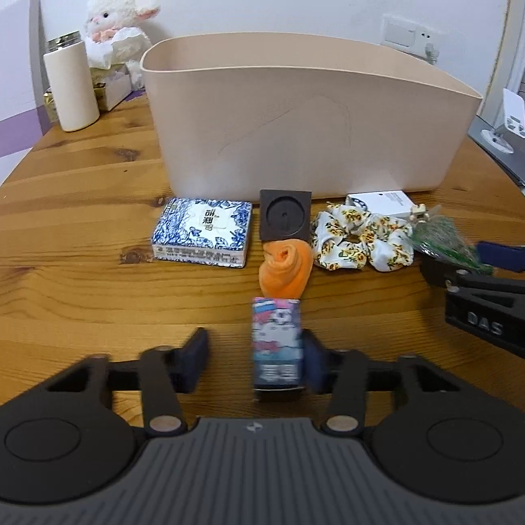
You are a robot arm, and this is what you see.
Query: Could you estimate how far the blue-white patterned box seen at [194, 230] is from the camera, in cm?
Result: About 18.9 cm
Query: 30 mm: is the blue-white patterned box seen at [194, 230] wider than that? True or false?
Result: True
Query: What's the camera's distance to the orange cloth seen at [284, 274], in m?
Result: About 0.152 m
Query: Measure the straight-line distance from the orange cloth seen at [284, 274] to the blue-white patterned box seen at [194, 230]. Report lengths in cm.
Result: About 7.0 cm
